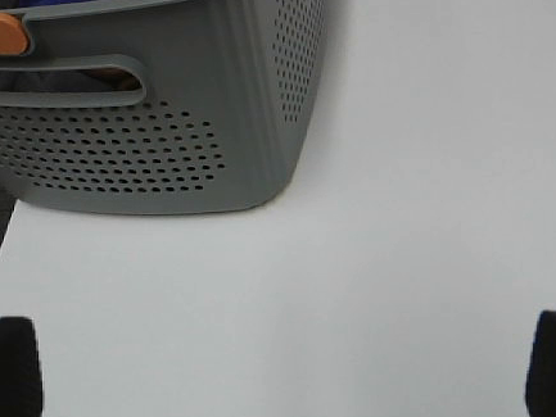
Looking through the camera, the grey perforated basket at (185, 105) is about 0.379 m away.
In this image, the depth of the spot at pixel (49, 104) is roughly 0.380 m.
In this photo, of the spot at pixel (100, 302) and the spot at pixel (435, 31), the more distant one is the spot at pixel (435, 31).
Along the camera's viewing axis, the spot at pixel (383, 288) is 0.417 m out.
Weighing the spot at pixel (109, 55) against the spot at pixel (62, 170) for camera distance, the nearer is the spot at pixel (109, 55).
